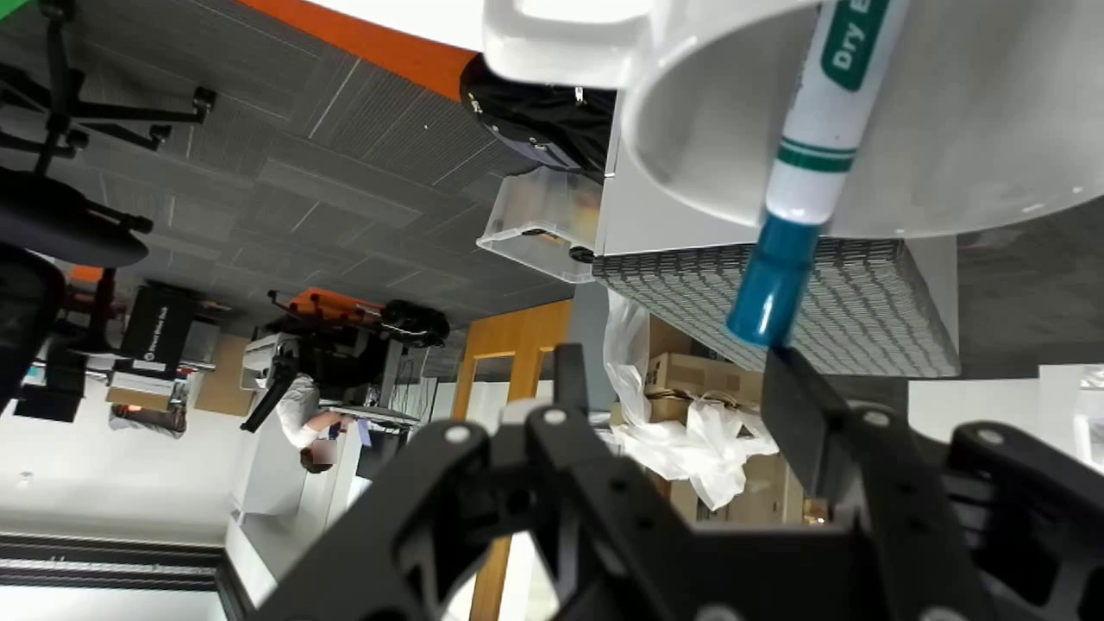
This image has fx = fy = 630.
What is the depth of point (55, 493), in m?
6.546
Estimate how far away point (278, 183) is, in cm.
259.4
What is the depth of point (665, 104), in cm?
12.3
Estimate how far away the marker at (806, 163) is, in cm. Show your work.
True span: about 1.6 cm
Endpoints: (777, 154), (846, 177)
Span in pixels = sqrt((846 - 777)^2 + (177 - 154)^2) = 73 px
Distance from the camera = focal length * true span / span in pixels = 630 * 1.6 / 73 = 13.8 cm
